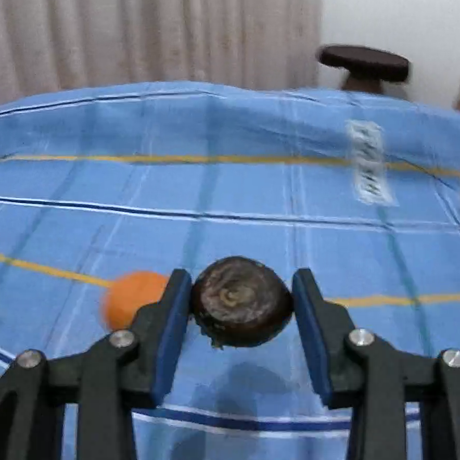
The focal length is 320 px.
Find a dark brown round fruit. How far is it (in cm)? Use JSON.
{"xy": [241, 303], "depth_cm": 10.9}
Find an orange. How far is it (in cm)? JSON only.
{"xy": [137, 289], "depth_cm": 16.1}
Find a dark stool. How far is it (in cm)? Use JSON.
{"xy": [368, 66], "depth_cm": 167.8}
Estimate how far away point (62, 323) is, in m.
0.172
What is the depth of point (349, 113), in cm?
30.7
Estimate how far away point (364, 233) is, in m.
0.238
